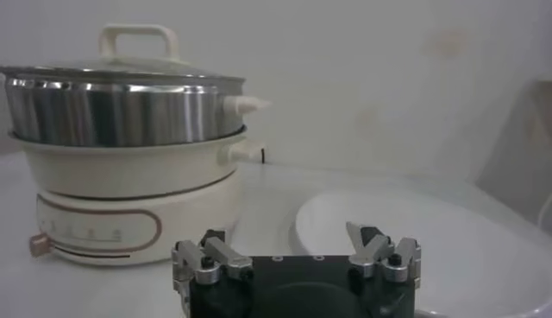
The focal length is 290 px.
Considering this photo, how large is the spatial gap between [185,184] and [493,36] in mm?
705

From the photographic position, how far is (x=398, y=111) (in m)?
0.686

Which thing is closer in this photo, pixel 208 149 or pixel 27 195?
pixel 208 149

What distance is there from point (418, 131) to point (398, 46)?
0.206m

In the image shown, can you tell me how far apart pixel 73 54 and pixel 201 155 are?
27.10 inches

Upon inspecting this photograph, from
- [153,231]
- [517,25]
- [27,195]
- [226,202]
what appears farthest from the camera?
[517,25]

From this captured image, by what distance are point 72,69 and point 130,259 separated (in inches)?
8.44

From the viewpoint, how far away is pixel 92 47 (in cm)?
74.7

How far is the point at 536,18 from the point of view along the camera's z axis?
59.6cm

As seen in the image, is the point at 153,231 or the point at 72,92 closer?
the point at 72,92

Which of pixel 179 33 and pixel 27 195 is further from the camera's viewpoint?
pixel 179 33

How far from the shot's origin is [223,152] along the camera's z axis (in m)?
0.358

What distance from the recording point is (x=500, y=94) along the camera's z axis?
64.4 centimetres

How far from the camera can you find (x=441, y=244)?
1.364 feet

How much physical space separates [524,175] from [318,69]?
0.559 metres

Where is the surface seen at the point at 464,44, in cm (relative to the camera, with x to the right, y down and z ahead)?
(41.0, -26.0, 62.7)

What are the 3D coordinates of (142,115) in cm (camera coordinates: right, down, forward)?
(-13.9, -4.8, 29.1)

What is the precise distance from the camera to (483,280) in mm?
339

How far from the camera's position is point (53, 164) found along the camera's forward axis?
12.19 inches

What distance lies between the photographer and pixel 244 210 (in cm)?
50.5

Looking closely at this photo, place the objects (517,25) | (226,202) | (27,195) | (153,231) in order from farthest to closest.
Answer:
(517,25), (27,195), (226,202), (153,231)

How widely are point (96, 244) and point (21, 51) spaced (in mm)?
784

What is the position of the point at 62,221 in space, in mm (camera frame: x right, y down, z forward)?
(-253, 69, 331)
